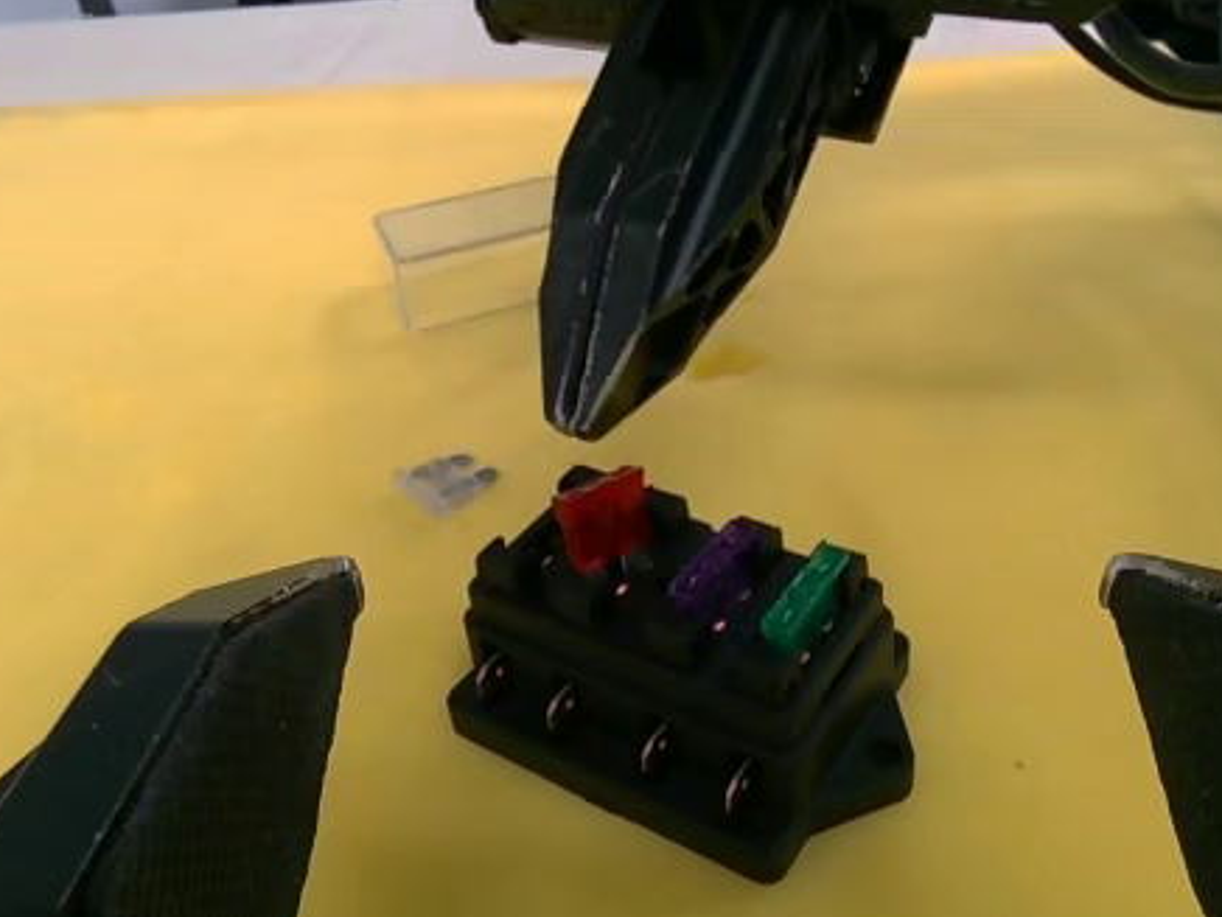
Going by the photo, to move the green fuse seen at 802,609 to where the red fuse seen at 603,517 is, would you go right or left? left
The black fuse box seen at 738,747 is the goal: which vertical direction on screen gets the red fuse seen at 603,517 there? down
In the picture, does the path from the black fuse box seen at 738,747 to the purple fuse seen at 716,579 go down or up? up
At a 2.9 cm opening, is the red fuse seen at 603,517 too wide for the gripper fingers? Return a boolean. false
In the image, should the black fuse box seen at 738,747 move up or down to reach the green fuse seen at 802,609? up
